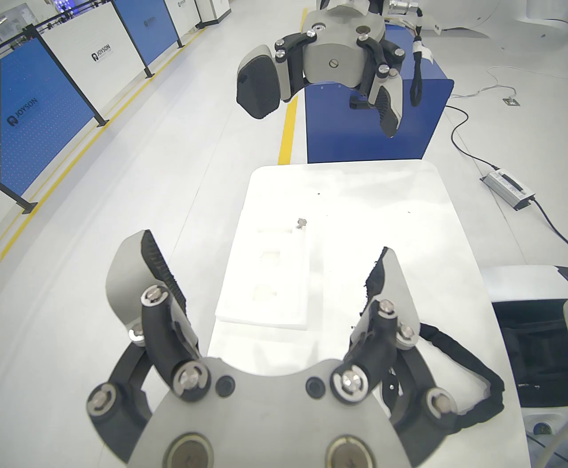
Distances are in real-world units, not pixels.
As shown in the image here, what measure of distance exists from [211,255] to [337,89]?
1067 millimetres

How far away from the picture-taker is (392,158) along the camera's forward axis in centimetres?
73.4

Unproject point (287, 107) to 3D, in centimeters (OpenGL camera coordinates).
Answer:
(16.2, 130.7, -210.4)

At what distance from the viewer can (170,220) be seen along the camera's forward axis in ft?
5.06

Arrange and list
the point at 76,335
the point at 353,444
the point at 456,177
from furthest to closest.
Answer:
the point at 456,177
the point at 76,335
the point at 353,444

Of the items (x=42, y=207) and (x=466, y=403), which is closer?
(x=466, y=403)

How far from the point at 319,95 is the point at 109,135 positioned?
2904 mm

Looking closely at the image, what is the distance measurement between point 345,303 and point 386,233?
22.2cm

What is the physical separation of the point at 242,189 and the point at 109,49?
3184 millimetres

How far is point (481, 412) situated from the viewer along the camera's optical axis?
310 millimetres

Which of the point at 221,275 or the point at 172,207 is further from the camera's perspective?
the point at 172,207

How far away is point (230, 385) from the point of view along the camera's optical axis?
60 millimetres

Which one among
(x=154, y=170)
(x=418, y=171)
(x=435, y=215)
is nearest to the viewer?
(x=435, y=215)

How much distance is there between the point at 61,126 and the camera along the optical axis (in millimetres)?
2183

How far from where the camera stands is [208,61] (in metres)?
3.27

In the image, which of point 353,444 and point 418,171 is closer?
point 353,444

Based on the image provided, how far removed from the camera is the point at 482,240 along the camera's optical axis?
42.92 inches

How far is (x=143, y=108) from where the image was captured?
8.953 ft

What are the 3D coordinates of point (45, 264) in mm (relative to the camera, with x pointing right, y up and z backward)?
(-1723, -204, -1501)

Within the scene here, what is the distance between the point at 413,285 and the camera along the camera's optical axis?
46.5cm

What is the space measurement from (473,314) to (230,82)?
3.28 metres

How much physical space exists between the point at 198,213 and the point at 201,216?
0.133 ft

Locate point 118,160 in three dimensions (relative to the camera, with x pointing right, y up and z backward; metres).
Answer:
(-1.569, 0.797, -2.112)
